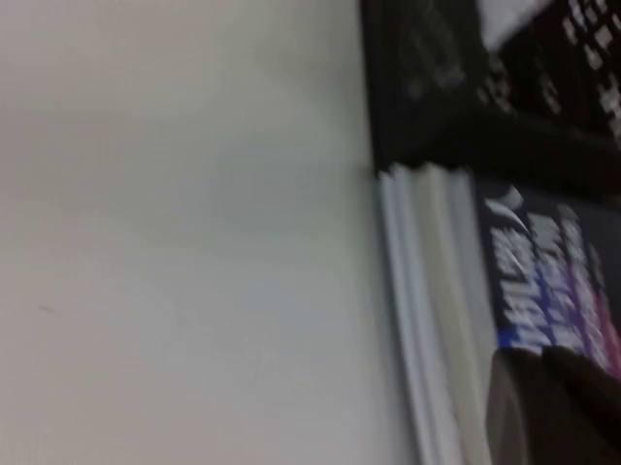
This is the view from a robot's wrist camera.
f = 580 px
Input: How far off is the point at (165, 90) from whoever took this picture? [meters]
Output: 0.361
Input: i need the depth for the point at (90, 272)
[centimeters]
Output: 29.3
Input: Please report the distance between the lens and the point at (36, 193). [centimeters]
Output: 29.6
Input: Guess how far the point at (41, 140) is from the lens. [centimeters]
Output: 30.8
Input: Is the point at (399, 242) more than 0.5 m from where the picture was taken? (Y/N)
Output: N
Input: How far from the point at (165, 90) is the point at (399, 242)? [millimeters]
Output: 172
